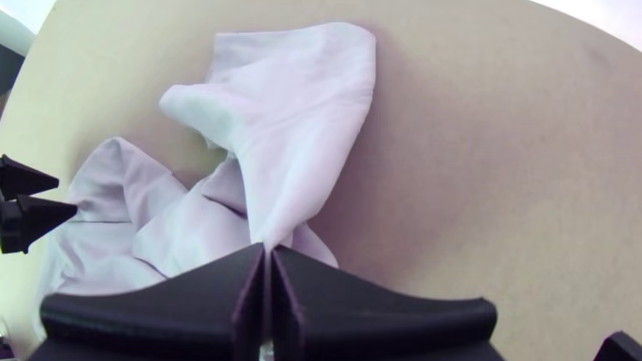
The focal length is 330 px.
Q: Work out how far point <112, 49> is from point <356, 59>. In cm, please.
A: About 32.4 centimetres apart.
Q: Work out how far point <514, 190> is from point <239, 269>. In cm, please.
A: About 22.0 centimetres apart.
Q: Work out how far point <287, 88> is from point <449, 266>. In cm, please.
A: About 17.4 centimetres apart.
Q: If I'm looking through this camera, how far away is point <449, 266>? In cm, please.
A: I'd estimate 21.8 centimetres.
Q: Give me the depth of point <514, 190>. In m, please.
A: Roughly 0.216 metres from the viewpoint.
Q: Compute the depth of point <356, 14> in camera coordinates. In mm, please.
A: 270 millimetres or so.
